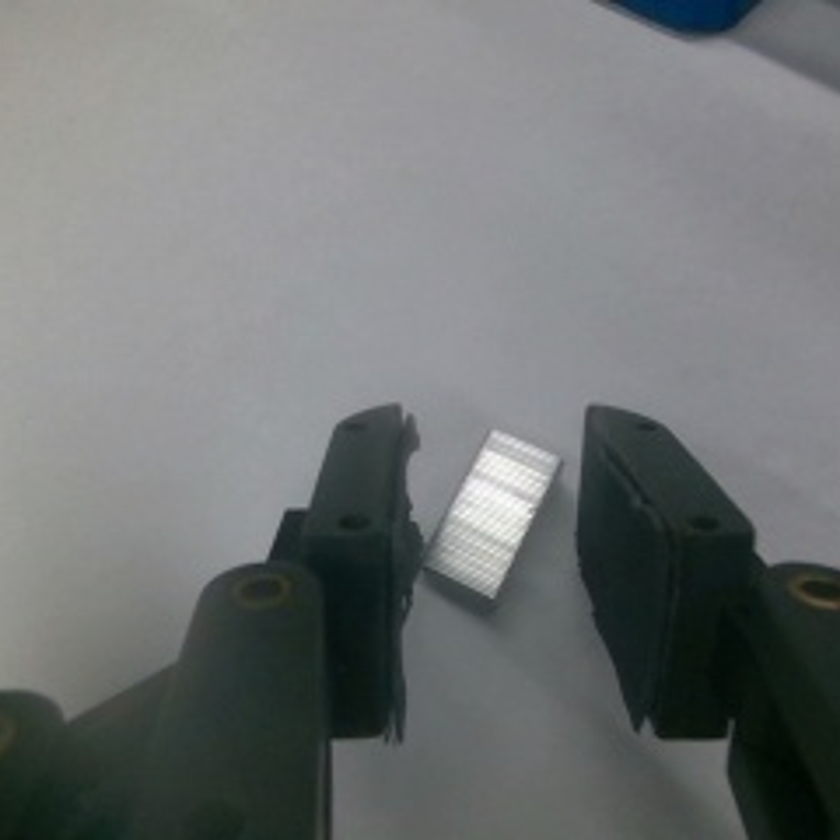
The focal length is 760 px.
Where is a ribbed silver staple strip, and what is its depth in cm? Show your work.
Position in the image: (491, 516)
Endpoints: (456, 584), (527, 443)
Span in pixels = √((527 - 456)² + (584 - 443)²) = 158 px
Physical span ≈ 2.5 cm
Distance from the camera = focal length × physical span / span in pixels = 760 × 2.5 / 158 = 12.0 cm
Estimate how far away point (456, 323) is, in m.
0.14
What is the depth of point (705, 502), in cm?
7.4
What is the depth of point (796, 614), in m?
0.06
